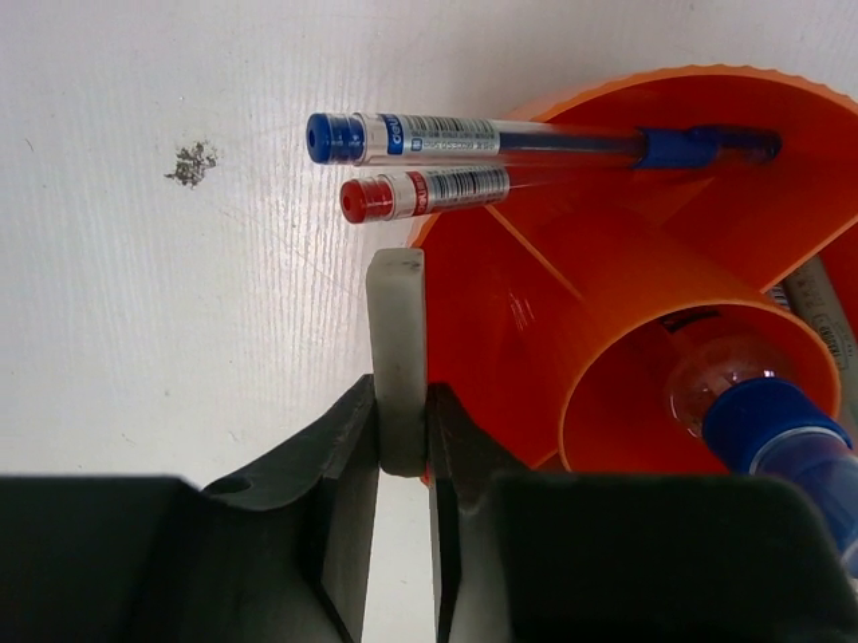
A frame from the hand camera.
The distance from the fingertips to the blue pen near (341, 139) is 79 mm.
